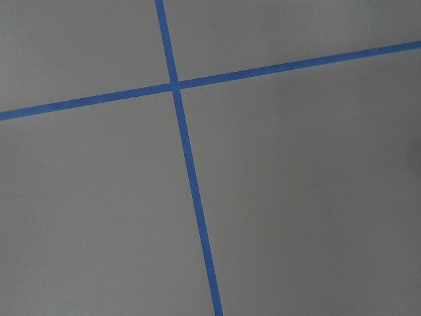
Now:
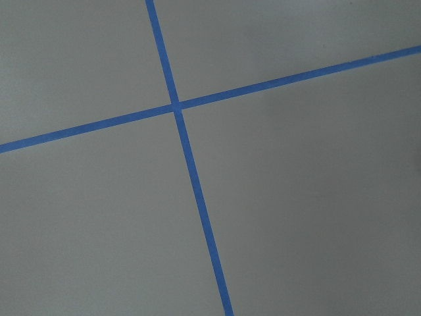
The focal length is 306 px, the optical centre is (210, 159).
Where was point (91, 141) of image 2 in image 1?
[88, 115]
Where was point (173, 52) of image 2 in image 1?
[176, 30]
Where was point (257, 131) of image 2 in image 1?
[254, 116]
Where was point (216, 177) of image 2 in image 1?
[211, 159]
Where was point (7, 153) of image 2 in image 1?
[4, 122]
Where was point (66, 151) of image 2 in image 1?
[62, 123]
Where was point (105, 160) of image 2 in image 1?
[101, 135]
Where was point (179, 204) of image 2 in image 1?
[172, 183]
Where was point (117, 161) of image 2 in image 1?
[113, 137]
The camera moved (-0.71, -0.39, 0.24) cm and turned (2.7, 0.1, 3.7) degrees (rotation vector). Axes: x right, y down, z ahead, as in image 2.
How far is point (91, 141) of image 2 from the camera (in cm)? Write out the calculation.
In image 1: (88, 115)
Lens distortion: small
With the camera's turn undone = (88, 115) rotated by (-2.7, -0.1, -3.7) degrees = (86, 138)
Shift in x = 86 - 91 = -5 px, too small to triangulate
Depth ≈ 35.8 cm
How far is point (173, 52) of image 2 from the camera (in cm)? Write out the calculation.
In image 1: (176, 30)
Lens distortion: small
With the camera's turn undone = (176, 30) rotated by (-2.7, -0.1, -3.7) degrees = (168, 49)
Shift in x = 168 - 173 = -5 px, too small to triangulate
Depth ≈ 36.7 cm
